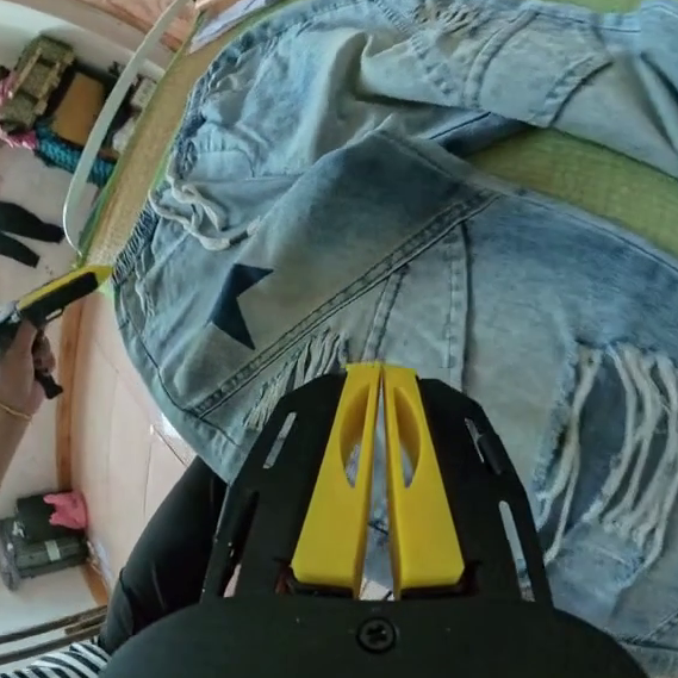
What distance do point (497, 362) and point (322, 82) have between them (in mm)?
344

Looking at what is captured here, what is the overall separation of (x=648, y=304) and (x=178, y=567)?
1.618ft

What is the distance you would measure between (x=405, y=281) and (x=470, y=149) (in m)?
0.117

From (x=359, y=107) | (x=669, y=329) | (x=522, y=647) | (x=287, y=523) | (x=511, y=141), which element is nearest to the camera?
(x=522, y=647)

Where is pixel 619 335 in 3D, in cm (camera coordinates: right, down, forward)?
(16.4, -0.7, 15.4)

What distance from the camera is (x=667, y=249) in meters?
0.141

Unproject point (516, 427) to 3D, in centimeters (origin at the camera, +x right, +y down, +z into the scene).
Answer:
(10.9, 5.3, 18.3)

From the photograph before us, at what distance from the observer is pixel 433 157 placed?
8.87 inches

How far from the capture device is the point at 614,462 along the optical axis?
141mm

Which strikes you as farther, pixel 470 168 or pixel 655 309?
pixel 470 168

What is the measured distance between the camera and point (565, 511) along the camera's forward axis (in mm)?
149

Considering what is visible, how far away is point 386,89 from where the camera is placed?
0.890ft

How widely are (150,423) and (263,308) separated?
64.11 inches

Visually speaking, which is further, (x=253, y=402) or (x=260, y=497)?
(x=253, y=402)

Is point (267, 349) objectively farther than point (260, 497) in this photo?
Yes

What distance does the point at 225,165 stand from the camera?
0.389 metres

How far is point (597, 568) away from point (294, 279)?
0.985 ft

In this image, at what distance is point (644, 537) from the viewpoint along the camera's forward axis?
0.388 feet

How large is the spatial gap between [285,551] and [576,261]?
21.8cm

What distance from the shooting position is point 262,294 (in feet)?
0.938

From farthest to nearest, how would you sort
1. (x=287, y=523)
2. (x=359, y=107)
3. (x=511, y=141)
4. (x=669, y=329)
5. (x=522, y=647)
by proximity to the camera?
1. (x=359, y=107)
2. (x=511, y=141)
3. (x=669, y=329)
4. (x=287, y=523)
5. (x=522, y=647)

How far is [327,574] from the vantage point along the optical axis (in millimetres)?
55

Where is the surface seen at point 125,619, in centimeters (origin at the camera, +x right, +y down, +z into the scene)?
(-27.6, 32.4, 27.1)
